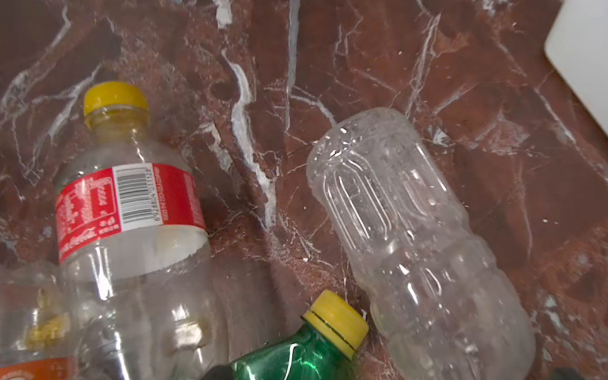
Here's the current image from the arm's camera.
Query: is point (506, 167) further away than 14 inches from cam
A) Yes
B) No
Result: B
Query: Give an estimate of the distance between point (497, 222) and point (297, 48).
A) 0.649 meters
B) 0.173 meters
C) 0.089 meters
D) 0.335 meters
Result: B
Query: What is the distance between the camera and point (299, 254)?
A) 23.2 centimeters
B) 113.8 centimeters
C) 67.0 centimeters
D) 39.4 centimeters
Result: A
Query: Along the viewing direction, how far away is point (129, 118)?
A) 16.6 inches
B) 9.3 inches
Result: B
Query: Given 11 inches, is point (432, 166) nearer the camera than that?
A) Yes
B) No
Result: A
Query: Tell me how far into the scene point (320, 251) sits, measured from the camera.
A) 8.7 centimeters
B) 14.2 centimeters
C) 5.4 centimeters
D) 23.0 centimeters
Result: D
